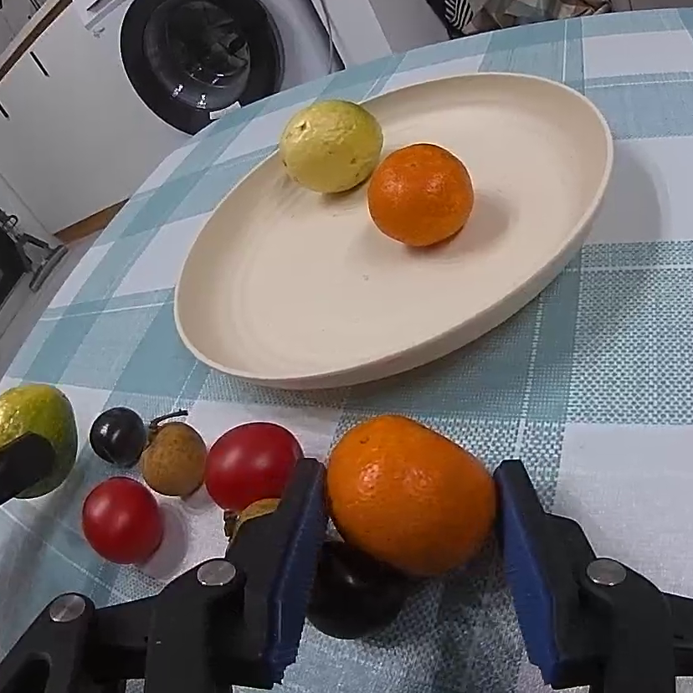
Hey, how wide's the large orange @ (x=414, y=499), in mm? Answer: 38 mm, roughly.
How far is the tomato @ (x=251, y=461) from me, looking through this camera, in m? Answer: The tomato @ (x=251, y=461) sits about 0.138 m away.
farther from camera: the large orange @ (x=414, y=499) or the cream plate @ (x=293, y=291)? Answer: Farther: the cream plate
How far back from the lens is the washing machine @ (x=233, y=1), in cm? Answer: That's 88.8 cm.
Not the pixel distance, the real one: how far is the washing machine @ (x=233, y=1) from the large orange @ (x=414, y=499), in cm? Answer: ~118.6 cm
